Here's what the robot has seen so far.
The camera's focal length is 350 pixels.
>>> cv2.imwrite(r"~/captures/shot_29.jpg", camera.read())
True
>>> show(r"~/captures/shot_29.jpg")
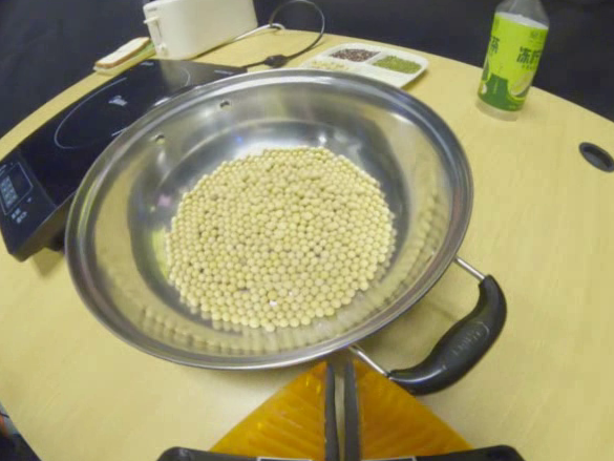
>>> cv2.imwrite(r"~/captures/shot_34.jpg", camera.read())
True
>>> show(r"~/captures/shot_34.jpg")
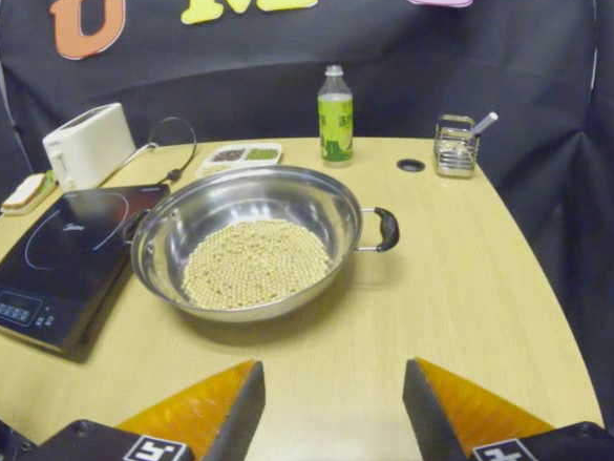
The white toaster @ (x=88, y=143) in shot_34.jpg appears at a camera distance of 60cm.
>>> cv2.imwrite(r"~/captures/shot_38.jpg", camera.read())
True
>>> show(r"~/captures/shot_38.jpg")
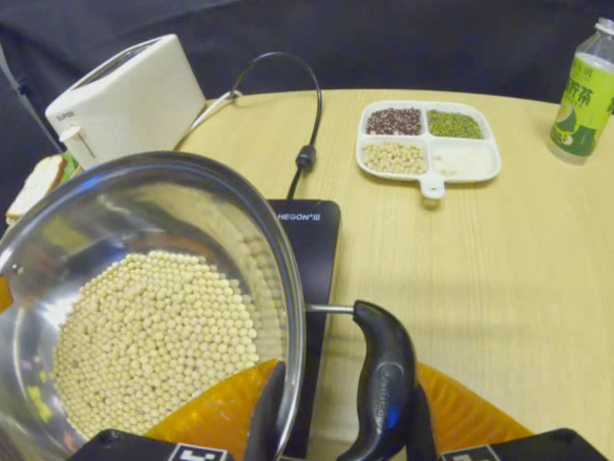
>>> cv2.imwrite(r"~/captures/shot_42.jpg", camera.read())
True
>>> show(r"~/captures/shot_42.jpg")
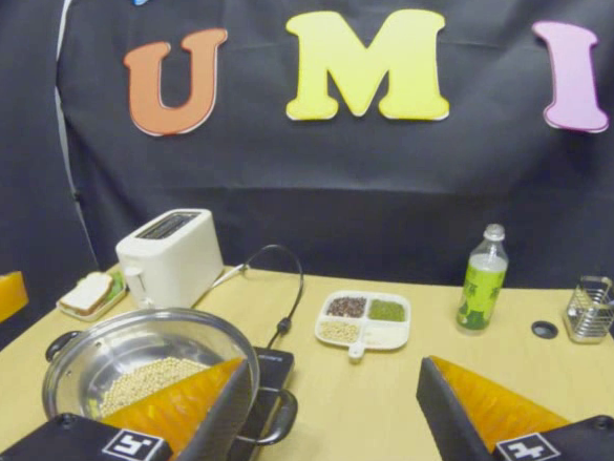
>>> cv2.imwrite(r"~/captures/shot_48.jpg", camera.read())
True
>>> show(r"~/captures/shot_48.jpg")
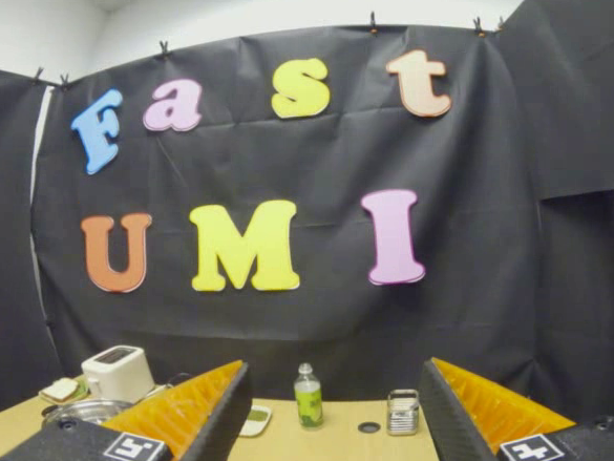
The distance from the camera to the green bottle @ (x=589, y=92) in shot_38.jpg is 23cm.
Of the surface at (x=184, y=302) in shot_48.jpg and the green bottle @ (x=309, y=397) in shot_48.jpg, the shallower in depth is the green bottle @ (x=309, y=397) in shot_48.jpg.
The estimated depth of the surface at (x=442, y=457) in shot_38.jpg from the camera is 6cm.
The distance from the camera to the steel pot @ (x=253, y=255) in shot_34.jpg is 42cm.
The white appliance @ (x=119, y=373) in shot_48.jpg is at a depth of 75cm.
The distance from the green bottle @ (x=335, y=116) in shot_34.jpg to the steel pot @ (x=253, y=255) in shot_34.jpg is 32cm.
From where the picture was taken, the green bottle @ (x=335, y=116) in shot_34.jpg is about 55cm away.
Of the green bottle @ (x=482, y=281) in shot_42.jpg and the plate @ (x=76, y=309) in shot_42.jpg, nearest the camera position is the green bottle.
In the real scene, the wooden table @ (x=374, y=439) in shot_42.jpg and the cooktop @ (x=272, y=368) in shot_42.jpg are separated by 17cm, point to point.
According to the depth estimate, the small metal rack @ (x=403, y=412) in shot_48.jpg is 65cm from the camera.
